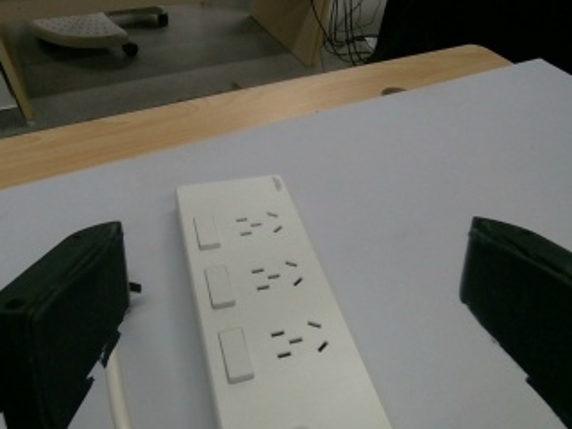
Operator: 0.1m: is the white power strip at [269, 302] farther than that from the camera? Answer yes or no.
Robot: yes
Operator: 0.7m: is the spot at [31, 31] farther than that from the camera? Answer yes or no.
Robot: yes
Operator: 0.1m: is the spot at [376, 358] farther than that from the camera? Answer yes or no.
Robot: yes
